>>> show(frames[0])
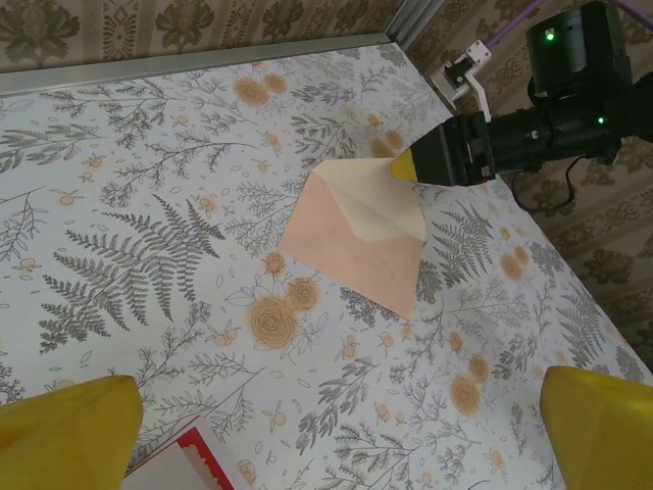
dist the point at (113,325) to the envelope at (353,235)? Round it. 24 cm
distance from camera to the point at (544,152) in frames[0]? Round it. 37 cm
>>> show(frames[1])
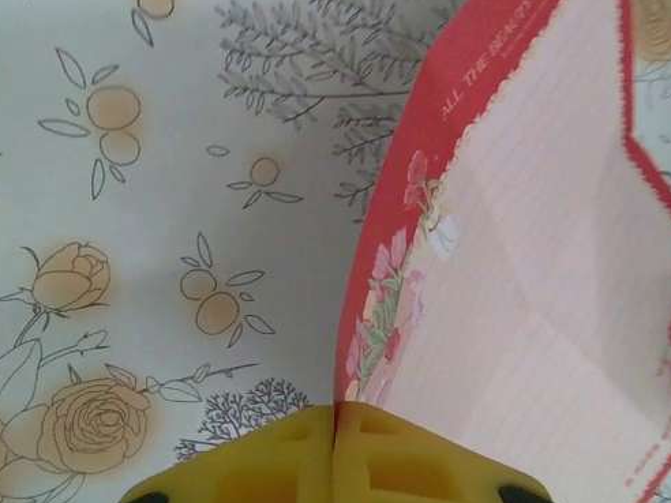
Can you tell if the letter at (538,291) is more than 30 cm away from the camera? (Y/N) N
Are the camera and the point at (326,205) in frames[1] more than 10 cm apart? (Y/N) Y
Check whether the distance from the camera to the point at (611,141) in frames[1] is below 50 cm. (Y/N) Y
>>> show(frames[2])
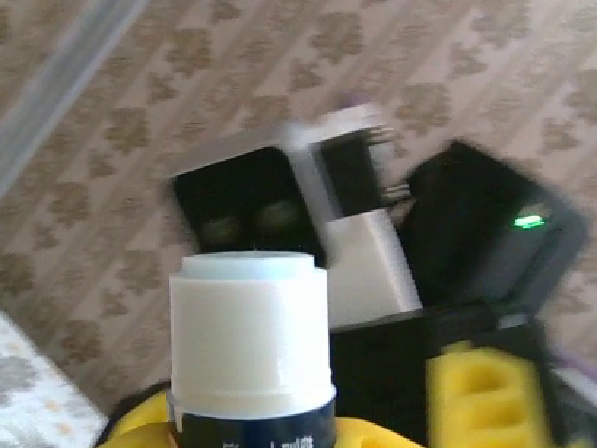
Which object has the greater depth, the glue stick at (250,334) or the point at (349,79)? The point at (349,79)
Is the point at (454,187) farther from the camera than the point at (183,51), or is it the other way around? The point at (183,51)
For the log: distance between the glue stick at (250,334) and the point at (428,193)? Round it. 18 cm
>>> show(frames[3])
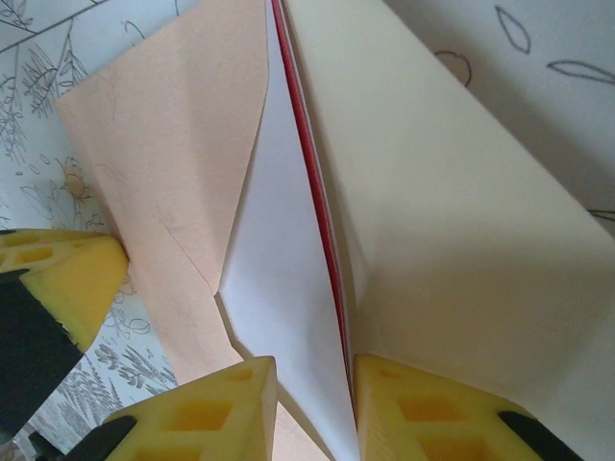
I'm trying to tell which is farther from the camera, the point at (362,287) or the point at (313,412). The point at (313,412)
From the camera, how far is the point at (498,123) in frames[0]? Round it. 38 cm
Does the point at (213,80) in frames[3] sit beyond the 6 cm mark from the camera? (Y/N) Y
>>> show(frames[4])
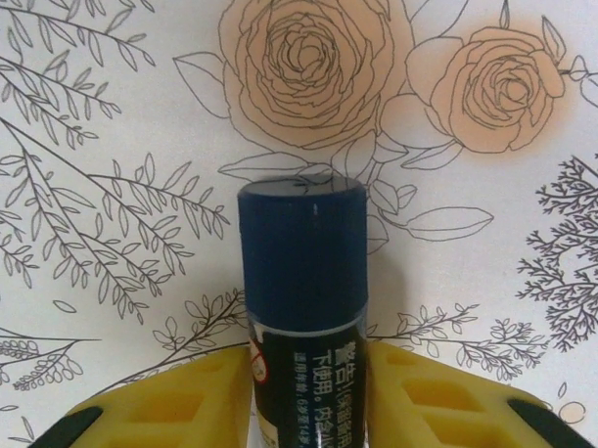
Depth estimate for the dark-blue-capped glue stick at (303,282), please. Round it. 6 cm
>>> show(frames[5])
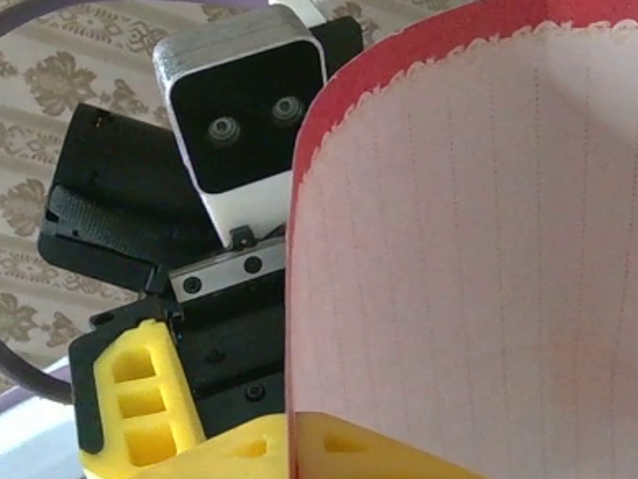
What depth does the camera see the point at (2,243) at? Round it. 69 cm
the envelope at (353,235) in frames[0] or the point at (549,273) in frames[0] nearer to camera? The envelope at (353,235) in frames[0]
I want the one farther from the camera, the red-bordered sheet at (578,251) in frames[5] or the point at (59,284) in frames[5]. The point at (59,284) in frames[5]
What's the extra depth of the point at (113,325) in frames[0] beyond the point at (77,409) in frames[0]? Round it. 21 cm
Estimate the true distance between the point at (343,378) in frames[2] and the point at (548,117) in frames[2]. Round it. 64 cm
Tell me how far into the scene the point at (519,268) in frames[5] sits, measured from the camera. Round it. 17 cm
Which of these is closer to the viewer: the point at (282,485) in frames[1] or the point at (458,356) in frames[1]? The point at (282,485) in frames[1]
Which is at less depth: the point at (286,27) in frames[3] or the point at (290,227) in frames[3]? The point at (286,27) in frames[3]
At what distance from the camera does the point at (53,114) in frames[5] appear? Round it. 65 cm
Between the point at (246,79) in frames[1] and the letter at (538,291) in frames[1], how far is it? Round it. 13 cm
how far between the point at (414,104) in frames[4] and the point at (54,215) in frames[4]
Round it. 9 cm
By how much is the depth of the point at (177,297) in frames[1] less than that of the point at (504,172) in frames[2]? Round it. 8 cm
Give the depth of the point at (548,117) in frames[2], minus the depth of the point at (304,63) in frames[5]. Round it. 55 cm
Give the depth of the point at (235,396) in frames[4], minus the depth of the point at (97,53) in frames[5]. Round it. -56 cm
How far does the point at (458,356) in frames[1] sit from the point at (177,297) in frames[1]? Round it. 10 cm
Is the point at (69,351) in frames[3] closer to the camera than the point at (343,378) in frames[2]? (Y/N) Y
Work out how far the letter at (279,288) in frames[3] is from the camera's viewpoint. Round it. 11 cm
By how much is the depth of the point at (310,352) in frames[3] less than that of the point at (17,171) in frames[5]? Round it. 55 cm
